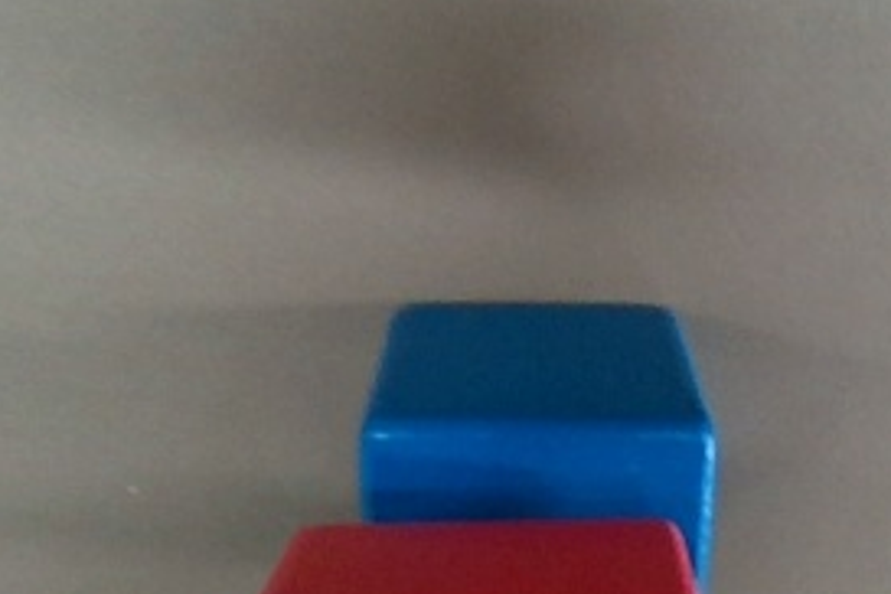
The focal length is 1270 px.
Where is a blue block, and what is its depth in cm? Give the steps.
Pixel: (510, 409)
Edge pixels: (372, 390), (717, 448)
Apparent size = √((717 − 372)² + (448 − 390)²) = 350 px
True size ≈ 5.1 cm
Depth = focal length × true size / apparent size = 1270 × 5.1 / 350 = 18.5 cm
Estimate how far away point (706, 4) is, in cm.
20.0
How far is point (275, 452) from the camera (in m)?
0.23
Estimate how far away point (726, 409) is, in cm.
22.7
